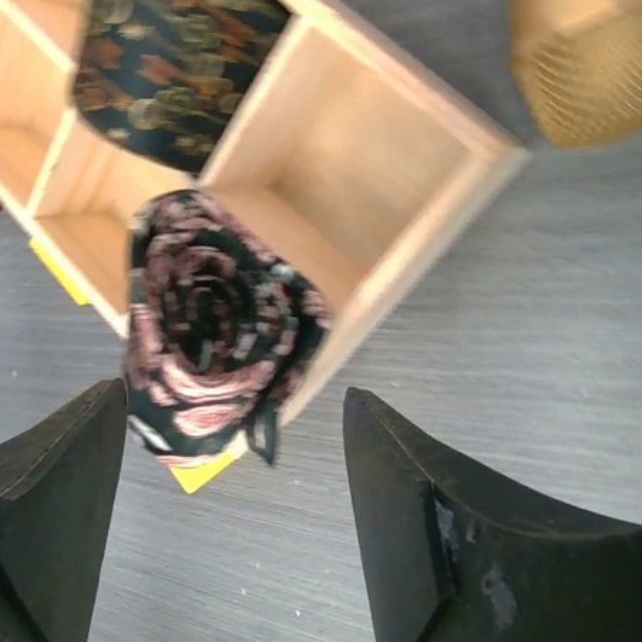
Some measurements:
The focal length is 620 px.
The gold microphone at column 605, row 33 stays put; to reach it, must the wooden box at column 358, row 167 move farther from the camera or closer to it?
Closer
To head to the gold microphone at column 605, row 33, should the wooden box at column 358, row 167 move down or up in the image?
Up
In this image, should the gripper shift left or right to widen the gap between itself and the wooden box at column 358, row 167?
Left
If the robot picked up the wooden box at column 358, row 167, which horizontal direction would it need to carry it to reach the gold microphone at column 605, row 33?
Right
